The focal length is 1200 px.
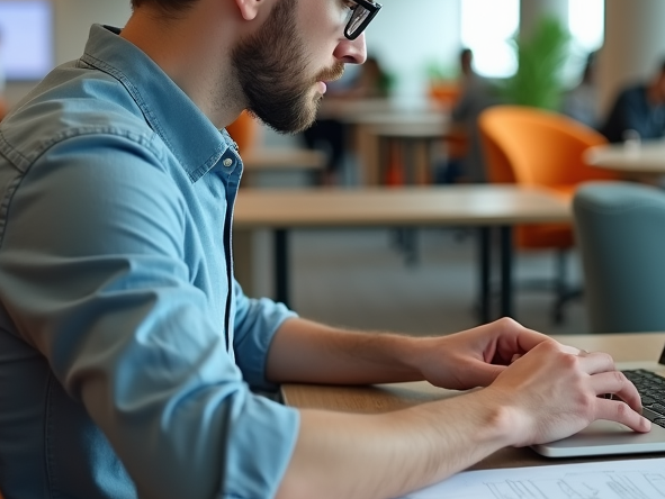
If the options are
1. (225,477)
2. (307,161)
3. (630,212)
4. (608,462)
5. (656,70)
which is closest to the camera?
(225,477)

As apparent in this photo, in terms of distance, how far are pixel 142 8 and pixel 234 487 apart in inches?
21.1

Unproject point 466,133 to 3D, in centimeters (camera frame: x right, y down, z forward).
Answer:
(89, -77, 795)

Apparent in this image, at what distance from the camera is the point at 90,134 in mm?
954

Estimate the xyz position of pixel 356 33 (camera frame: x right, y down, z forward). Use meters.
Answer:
(0.02, -0.22, 1.22)

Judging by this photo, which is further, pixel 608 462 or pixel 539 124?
pixel 539 124

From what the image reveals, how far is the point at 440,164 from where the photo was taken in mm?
9805

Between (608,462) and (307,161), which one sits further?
(307,161)

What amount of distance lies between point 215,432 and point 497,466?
291 millimetres

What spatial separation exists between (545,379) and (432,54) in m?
15.9

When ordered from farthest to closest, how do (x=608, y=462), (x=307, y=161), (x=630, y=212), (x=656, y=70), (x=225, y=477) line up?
(x=656, y=70) → (x=307, y=161) → (x=630, y=212) → (x=608, y=462) → (x=225, y=477)

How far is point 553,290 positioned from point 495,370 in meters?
4.62

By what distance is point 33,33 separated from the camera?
16.3m

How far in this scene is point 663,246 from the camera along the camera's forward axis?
240 centimetres

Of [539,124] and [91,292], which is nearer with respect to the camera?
[91,292]

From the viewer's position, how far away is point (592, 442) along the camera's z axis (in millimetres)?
1073

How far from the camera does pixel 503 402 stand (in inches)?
40.6

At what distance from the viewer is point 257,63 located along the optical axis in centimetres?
116

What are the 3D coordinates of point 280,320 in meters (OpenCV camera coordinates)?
(-0.06, 0.08, 1.44)

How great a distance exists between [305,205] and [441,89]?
1054cm

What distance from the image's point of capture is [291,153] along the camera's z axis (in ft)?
17.4

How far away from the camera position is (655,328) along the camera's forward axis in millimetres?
2409

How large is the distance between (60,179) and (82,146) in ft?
0.11
